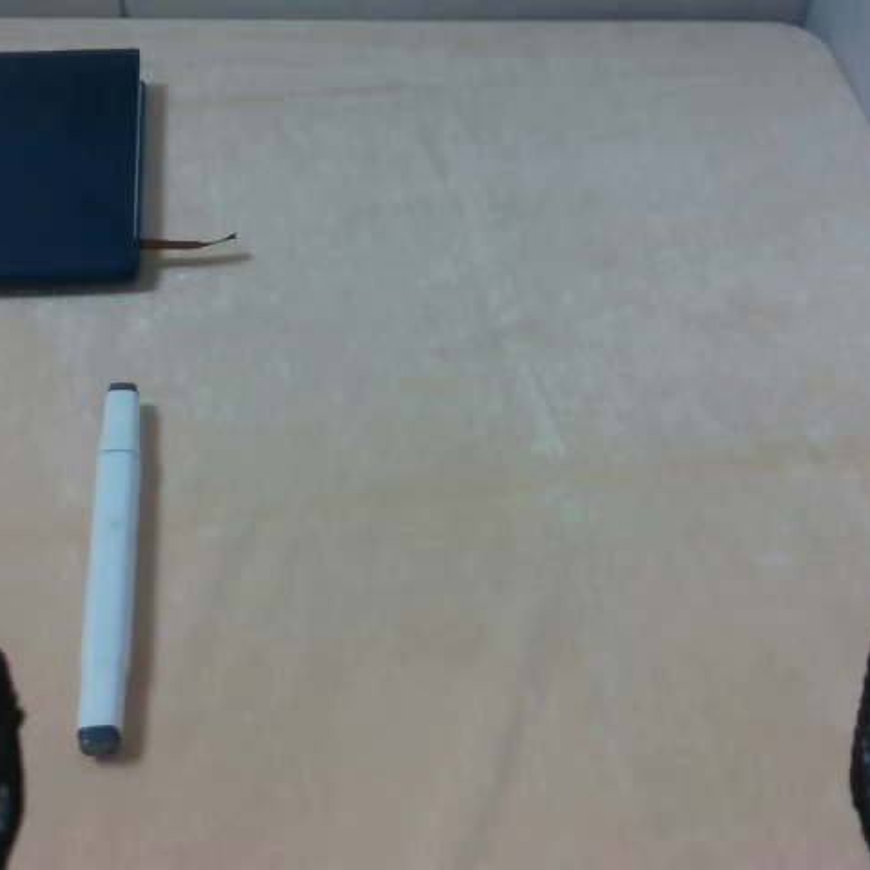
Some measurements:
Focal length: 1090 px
- my fingertips and the pen @ (107, 620), less than 10cm apart?
= No
